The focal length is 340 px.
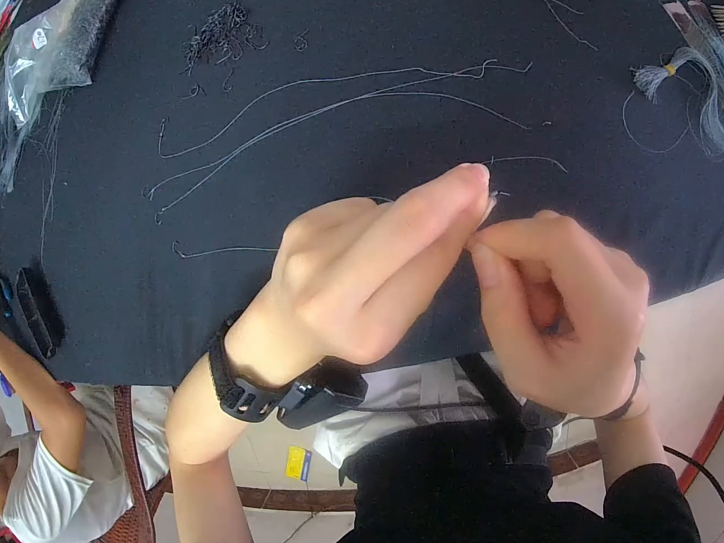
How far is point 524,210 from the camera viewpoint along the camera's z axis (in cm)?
20.7

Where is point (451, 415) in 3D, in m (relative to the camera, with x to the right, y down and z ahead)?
(0.106, 0.179, 0.385)

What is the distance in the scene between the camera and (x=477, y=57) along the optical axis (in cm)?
19.5

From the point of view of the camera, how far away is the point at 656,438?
19.1 cm

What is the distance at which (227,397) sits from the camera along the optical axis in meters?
0.17

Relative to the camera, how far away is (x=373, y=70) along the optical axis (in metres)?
0.20

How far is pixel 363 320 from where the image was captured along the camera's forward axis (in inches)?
4.05

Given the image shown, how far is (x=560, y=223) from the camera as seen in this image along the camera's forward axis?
0.09 meters

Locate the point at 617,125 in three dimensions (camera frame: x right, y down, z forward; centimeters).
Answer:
(18.9, -11.1, 18.7)

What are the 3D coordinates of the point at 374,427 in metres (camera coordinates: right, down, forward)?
(0.012, 0.203, 0.414)

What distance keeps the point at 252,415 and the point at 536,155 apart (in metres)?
0.25

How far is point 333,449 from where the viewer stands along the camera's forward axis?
17.15 inches

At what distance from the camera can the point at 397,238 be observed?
0.314 ft
